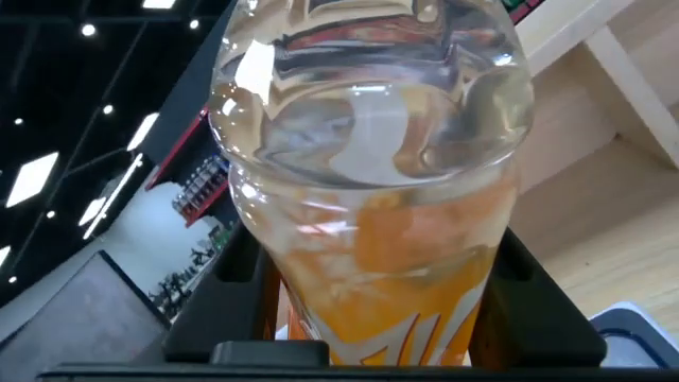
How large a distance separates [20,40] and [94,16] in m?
0.506

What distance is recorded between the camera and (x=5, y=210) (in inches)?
135.47

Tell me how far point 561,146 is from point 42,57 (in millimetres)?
3290

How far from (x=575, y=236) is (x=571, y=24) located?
0.210m

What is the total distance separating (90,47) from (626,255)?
3493 mm

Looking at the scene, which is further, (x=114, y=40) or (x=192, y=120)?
(x=114, y=40)

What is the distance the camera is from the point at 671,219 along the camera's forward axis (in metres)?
0.302

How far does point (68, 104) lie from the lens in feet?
9.848

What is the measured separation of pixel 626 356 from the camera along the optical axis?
196 millimetres

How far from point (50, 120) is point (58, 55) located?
2.356 ft

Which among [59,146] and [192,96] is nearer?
[192,96]

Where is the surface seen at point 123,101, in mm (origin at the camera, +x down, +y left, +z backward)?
(-896, 2197, -3511)

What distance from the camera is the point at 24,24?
221.0 centimetres

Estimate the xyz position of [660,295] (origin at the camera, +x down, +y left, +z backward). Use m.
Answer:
(0.083, -0.250, -0.265)

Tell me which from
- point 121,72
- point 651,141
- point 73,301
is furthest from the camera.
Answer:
point 121,72

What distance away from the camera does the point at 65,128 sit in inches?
125.69

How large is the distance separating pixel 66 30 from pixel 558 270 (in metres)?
3.256

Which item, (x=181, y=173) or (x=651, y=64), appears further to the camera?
(x=181, y=173)

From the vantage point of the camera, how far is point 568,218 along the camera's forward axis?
389 millimetres

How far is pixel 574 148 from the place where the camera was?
44.0cm

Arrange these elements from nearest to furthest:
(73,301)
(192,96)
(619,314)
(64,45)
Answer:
(619,314) < (73,301) < (192,96) < (64,45)

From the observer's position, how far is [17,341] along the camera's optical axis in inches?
26.38

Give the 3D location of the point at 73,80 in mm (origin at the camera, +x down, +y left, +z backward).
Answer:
(-899, 2189, -2831)
